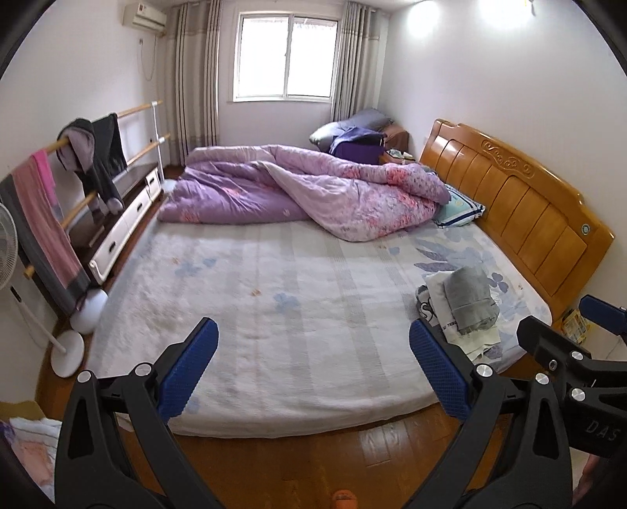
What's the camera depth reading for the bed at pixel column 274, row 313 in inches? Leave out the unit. 30.1
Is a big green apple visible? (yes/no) No.
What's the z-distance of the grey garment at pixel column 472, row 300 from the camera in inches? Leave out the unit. 24.1
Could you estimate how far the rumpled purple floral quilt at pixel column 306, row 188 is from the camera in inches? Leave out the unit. 45.7
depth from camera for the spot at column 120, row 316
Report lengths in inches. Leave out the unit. 24.7
